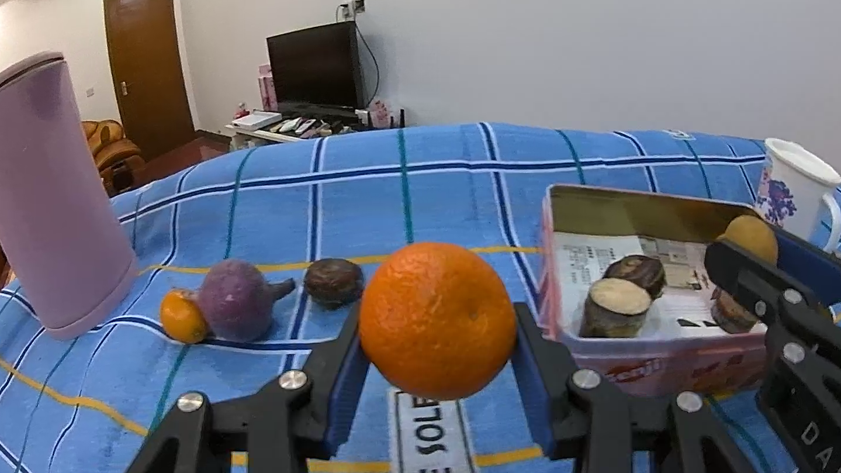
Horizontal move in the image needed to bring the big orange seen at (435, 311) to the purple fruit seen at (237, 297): left.
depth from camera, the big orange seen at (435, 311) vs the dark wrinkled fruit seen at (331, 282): closer
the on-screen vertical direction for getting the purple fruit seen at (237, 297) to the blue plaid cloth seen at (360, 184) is up
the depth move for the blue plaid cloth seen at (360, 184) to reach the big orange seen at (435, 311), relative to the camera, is closer
